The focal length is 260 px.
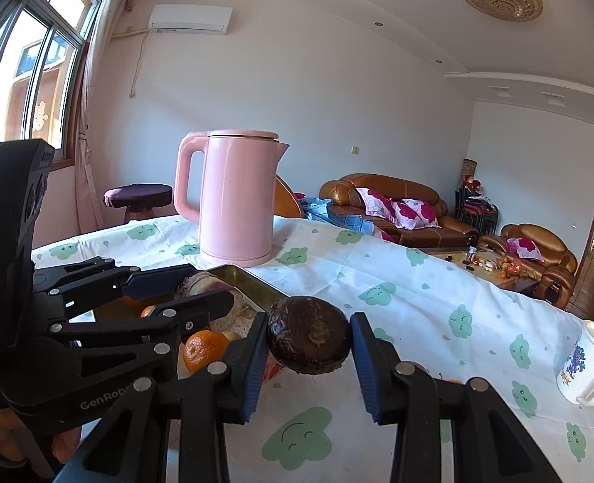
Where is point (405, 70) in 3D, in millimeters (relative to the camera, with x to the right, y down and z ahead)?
(1447, -2392, 2710)

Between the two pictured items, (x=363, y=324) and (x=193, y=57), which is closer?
(x=363, y=324)

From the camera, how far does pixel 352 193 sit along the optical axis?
2574mm

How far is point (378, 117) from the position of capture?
9.292ft

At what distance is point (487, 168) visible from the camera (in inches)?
132.32

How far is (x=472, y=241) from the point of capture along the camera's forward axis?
2.855 m

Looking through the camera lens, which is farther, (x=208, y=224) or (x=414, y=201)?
(x=414, y=201)

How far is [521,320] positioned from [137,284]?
19.40 inches

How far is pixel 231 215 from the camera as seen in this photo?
16.10 inches

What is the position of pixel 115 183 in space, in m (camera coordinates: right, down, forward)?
(-1.752, -0.578, 1.960)

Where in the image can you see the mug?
(588, 366)

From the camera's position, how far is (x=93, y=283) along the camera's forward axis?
0.388 feet

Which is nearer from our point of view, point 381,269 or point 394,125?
point 381,269

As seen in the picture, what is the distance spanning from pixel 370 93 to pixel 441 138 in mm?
1533

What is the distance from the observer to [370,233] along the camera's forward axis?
1594 mm

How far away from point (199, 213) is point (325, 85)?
8.736 ft

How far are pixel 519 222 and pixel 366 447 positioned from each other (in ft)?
14.419

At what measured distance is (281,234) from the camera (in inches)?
20.85
